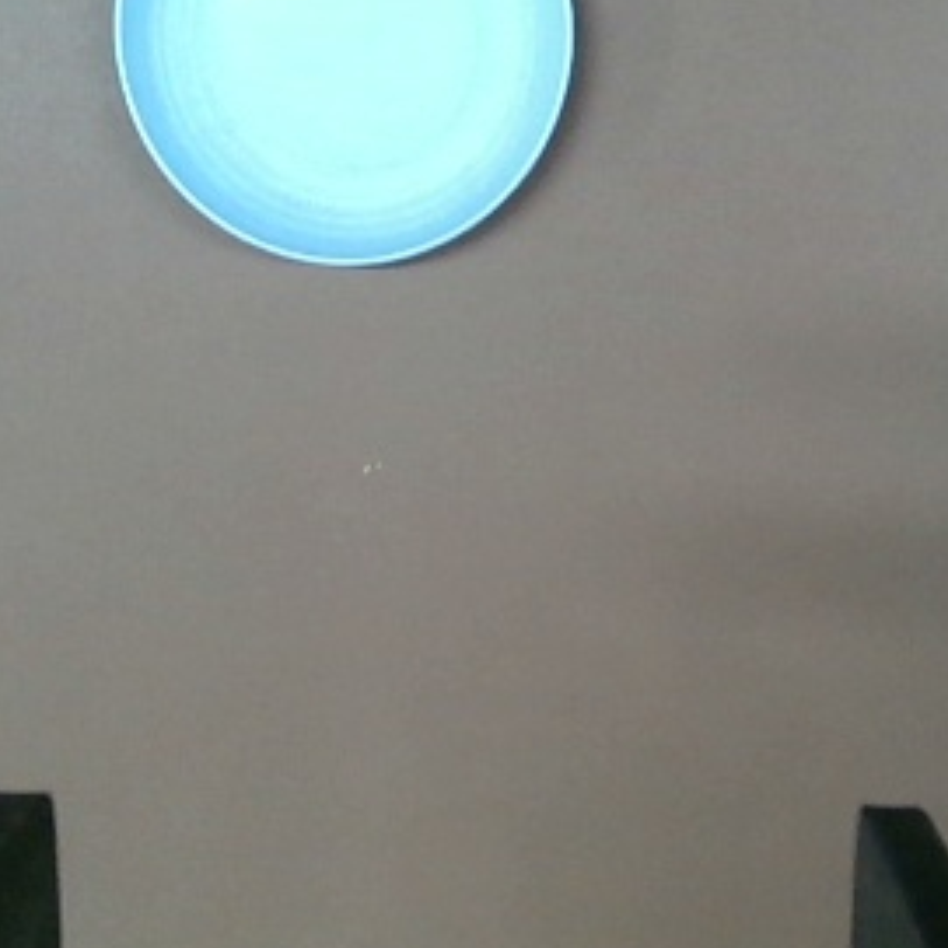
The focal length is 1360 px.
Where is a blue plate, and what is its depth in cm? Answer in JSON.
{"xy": [344, 29], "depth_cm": 59.4}
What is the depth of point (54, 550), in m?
0.647
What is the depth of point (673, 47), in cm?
60.0
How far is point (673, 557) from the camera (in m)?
0.639
